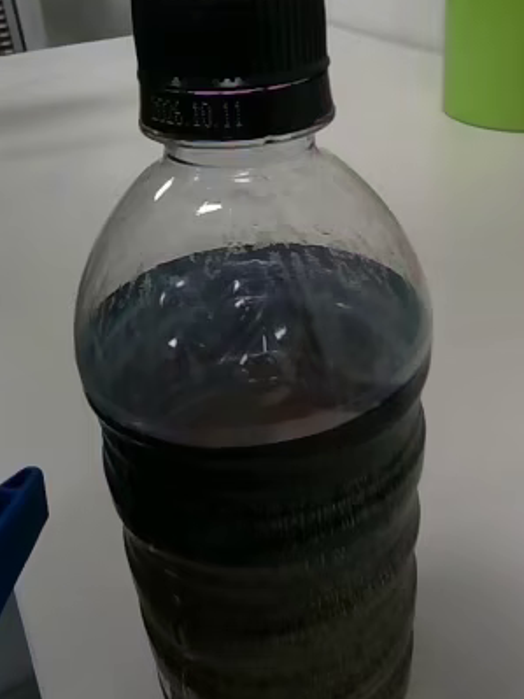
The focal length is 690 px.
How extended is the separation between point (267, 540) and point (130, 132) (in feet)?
1.872

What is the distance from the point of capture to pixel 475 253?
0.397m

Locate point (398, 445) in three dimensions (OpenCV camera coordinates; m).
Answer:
(0.025, 0.018, 0.128)

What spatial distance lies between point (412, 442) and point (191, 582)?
0.049 m

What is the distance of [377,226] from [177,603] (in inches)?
3.20

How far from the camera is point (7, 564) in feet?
0.437

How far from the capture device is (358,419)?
0.379 feet

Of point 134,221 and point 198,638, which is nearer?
point 134,221

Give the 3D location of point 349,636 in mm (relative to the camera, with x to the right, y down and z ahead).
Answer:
(18, 59, 146)

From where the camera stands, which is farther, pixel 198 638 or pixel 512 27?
pixel 512 27

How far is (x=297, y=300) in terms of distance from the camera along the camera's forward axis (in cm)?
10.8

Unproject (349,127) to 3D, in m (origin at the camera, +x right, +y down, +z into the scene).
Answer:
(0.079, -0.200, 0.602)

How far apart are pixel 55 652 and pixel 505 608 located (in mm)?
136

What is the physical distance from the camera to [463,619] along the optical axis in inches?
8.35

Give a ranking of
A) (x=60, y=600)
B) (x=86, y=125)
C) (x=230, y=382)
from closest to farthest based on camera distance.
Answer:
(x=230, y=382) < (x=60, y=600) < (x=86, y=125)

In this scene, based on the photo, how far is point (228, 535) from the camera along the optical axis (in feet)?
0.399

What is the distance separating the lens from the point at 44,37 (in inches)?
111.63

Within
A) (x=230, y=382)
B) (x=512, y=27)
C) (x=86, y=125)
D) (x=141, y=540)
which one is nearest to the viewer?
(x=230, y=382)

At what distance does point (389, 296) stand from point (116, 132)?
22.49 inches

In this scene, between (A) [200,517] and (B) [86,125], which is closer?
(A) [200,517]

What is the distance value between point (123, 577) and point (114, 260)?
0.150 metres

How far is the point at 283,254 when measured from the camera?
0.108 meters

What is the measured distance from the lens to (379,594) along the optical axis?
0.479 feet
